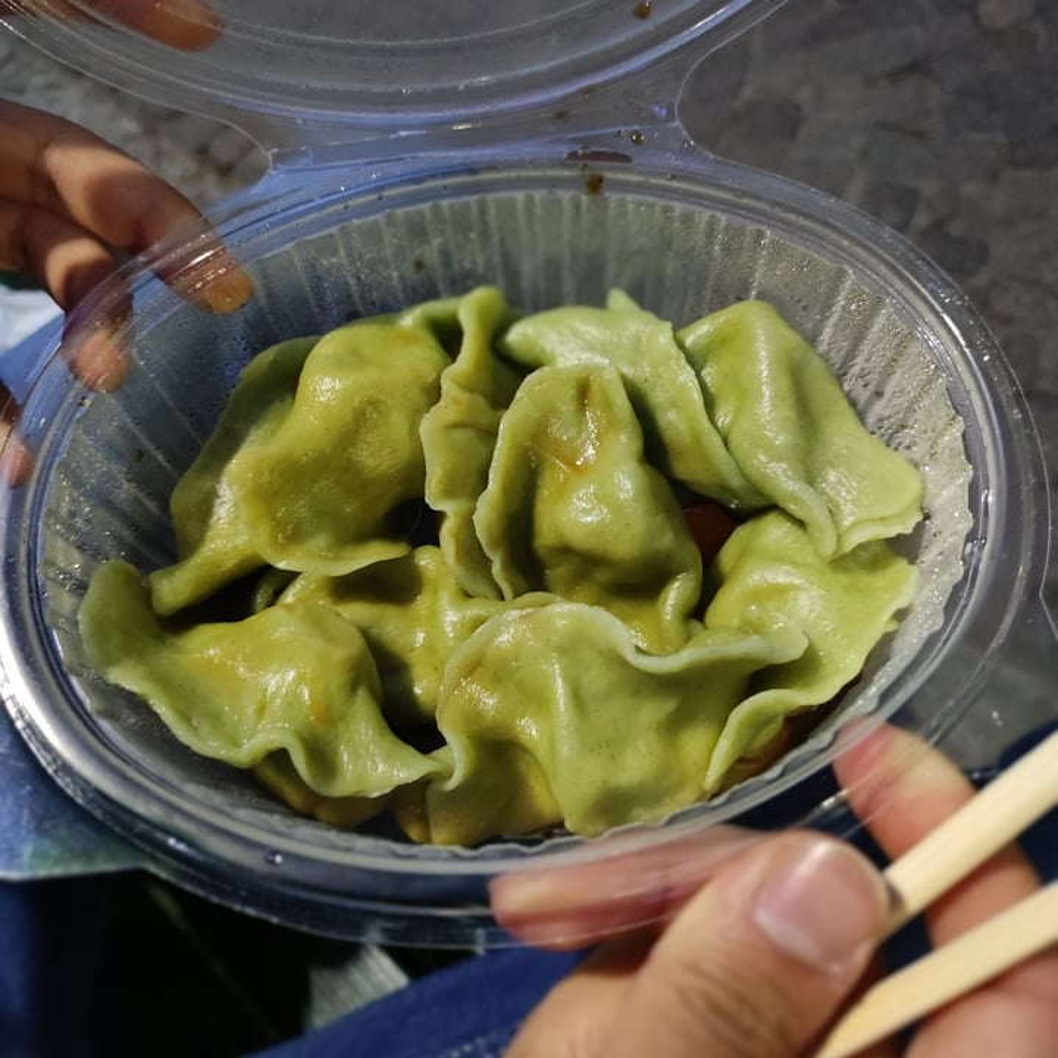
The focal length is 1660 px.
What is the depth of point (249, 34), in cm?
30.4
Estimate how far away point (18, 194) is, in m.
0.348
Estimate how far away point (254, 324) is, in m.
0.324
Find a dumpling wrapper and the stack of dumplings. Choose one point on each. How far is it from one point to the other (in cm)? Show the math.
Dumpling wrapper: at (581, 722), depth ≈ 27.5 cm
Stack of dumplings: at (515, 563), depth ≈ 30.0 cm
Gap in the image plane ≈ 2.8 cm
Depth gap = 30.0 - 27.5 = 2.5 cm
Total distance = sqrt(gap in the image plane^2 + depth gap^2) = sqrt(2.8^2 + 2.5^2) = 3.8 cm
